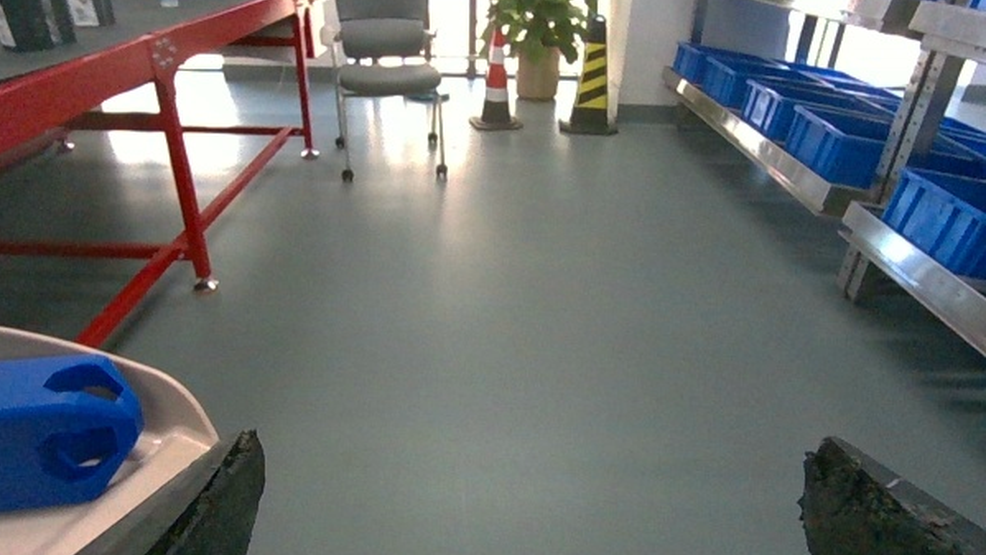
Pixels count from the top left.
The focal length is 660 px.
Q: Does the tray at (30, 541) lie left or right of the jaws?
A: Left.
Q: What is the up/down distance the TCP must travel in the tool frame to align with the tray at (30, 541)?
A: Down: 128 mm.
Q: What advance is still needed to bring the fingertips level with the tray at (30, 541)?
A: 88 mm.
